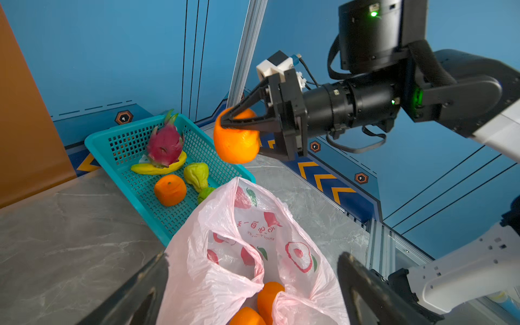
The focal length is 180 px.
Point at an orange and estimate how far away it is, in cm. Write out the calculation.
Pixel: (237, 143)
Opposite edges: (215, 125), (254, 157)
Apparent size = √((254 - 215)² + (157 - 125)²) = 50 px
Actual size ≈ 6.7 cm
Depth = focal length · actual size / apparent size = 180 · 6.7 / 50 = 24.1 cm
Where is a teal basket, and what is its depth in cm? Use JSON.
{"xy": [116, 146], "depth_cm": 47.9}
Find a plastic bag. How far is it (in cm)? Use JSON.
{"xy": [230, 226], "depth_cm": 28.6}
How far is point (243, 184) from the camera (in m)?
0.326
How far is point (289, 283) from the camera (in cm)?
33.8
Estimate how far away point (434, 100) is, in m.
0.166
